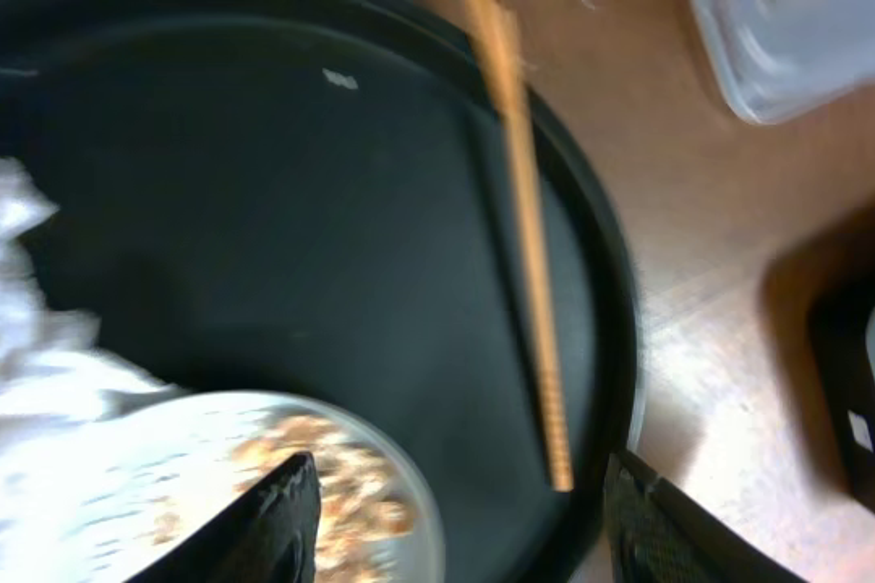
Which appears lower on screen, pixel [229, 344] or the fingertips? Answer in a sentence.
The fingertips are lower in the picture.
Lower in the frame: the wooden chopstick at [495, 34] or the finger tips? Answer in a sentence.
In the frame, the finger tips appear lower than the wooden chopstick at [495, 34].
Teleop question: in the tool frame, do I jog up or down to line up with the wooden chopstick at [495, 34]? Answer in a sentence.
For pointing at the wooden chopstick at [495, 34], the required vertical shift in the gripper frame is up.
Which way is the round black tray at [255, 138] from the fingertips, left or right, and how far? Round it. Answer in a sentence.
Taken left-right from the claw, the round black tray is located 0.09 m to the left.
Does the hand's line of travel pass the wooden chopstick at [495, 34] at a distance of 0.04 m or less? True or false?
false
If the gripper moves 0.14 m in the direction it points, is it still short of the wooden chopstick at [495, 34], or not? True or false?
true
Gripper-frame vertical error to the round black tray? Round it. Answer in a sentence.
Measured in the wrist cam image, the round black tray's vertical distance from the end effector's aim line is 0.03 m up.
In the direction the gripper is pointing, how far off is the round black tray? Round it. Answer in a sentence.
Ignoring sideways offset, the round black tray is ahead of the fingertips along the tool axis by 0.16 m.
